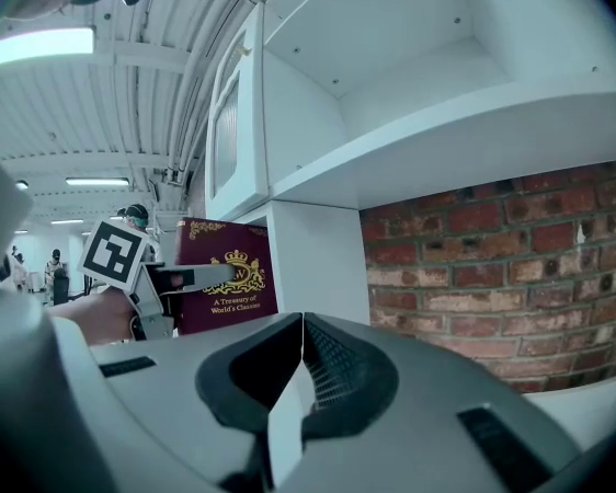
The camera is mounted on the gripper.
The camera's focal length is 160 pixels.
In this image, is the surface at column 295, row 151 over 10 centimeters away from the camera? yes
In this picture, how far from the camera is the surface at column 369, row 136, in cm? around 9.9 centimeters
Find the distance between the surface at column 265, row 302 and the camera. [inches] around 10.3 inches
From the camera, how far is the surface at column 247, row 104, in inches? around 7.3 inches
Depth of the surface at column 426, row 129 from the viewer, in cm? around 7.4 centimeters
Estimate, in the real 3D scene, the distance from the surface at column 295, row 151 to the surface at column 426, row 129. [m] around 0.188 meters
